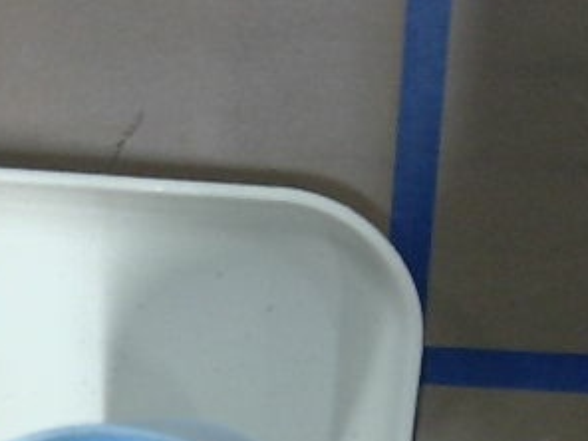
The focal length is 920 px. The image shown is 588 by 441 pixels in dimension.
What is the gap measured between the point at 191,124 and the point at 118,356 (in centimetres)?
6.0

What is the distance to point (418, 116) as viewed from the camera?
0.695 feet

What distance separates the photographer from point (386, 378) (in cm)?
21.8

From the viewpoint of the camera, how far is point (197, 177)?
0.218 metres

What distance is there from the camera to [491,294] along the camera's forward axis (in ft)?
0.716

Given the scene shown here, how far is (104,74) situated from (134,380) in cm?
7.4

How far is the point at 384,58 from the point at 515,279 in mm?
60

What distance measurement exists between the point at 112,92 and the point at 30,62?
0.066ft

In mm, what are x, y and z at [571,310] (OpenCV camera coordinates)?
(65, 21, 218)

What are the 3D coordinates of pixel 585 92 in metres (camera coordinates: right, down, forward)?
(0.064, -0.028, 0.208)

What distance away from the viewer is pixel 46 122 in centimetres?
21.8

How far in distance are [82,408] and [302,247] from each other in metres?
0.070

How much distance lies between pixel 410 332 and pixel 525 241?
3.5 cm

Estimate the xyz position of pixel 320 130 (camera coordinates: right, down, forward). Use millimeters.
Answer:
(6, -21, 214)

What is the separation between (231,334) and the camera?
22.2 centimetres

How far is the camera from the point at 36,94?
0.217m

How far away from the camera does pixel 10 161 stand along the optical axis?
0.723 ft

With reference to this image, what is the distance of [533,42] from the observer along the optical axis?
0.680 feet
